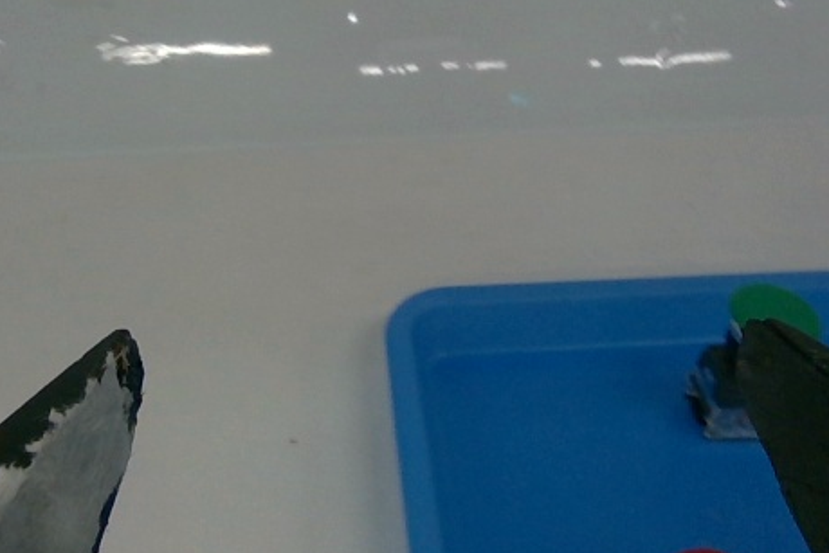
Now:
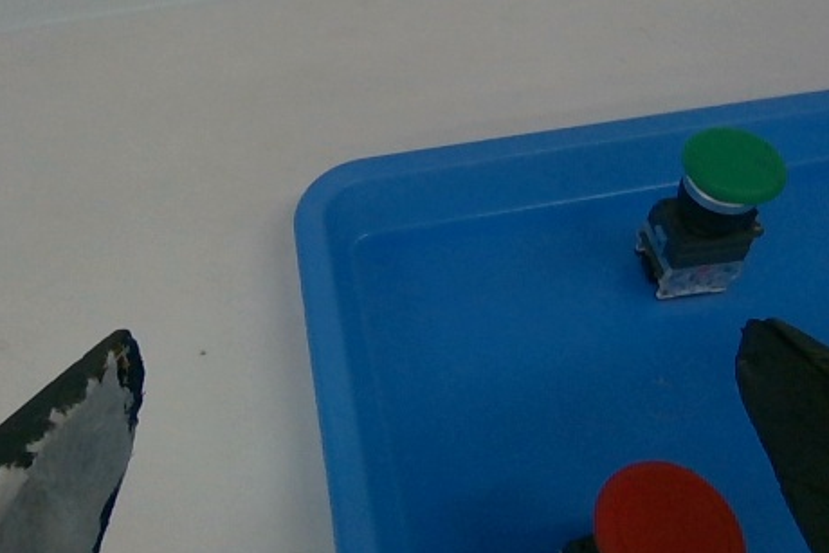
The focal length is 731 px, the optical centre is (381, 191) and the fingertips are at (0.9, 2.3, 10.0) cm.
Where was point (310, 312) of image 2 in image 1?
[398, 412]
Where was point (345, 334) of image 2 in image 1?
[429, 431]
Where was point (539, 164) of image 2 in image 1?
[602, 307]
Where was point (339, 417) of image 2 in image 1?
[422, 508]
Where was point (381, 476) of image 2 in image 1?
out of view
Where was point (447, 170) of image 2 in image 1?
[521, 303]
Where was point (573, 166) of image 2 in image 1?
[632, 313]
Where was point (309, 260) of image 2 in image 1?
[400, 364]
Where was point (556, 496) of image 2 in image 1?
out of view
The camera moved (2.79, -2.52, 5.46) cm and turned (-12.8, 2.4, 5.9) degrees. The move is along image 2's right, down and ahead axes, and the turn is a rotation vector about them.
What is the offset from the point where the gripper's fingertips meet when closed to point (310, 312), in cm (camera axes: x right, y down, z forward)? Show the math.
In image 1: (398, 412)
Lens distortion: small
Without the rotation = (398, 412) rotated by (12.8, -2.4, -5.9) degrees = (381, 241)
Shift in x = 381 − 310 = 71 px
Pixels from centre = 381 − 381 = 0 px
Depth = (focal length × move right − pixels from centre × move ahead) / shift = (731 × 2.79 − 0 × 5.46) / 71 = (2039.49 − 0) / 71 = 2039.49 / 71 = 28.7 cm
Right of the camera = (x − centre x) × depth / focal length = (310 − 381) × 28.7 / 731 = -2.8 cm
Down from the camera = (y − centre y) × depth / focal length = (312 − 191) × 28.7 / 731 = 4.8 cm
From the fingertips = (right, down, depth) − fingertips = (-2.8, 4.8, 28.7) − (0.9, 2.3, 10.0) = (-3.7, 2.5, 18.7) cm
Would the fingertips close on that exact spot? no
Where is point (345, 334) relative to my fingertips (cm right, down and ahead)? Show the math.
In image 1: (429, 431)
Lens distortion: small
Without the rotation = (429, 431) rotated by (12.8, -2.4, -5.9) degrees = (412, 255)
Shift in y = 255 − 334 = -79 px
Pixels from centre = 255 − 191 = 64 px
Depth = (focal length × move down − pixels from centre × move ahead) / shift = (731 × (-2.52) − 64 × 5.46) / (-79) = (-1842.12 − 349.44) / (-79) = -2191.56 / (-79) = 27.7 cm
Right of the camera = (x − centre x) × depth / focal length = (345 − 381) × 27.7 / 731 = -1.4 cm
Down from the camera = (y − centre y) × depth / focal length = (334 − 191) × 27.7 / 731 = 5.4 cm
From the fingertips = (right, down, depth) − fingertips = (-1.4, 5.4, 27.7) − (0.9, 2.3, 10.0) = (-2.3, 3.1, 17.7) cm
Would the fingertips close on that exact spot? no
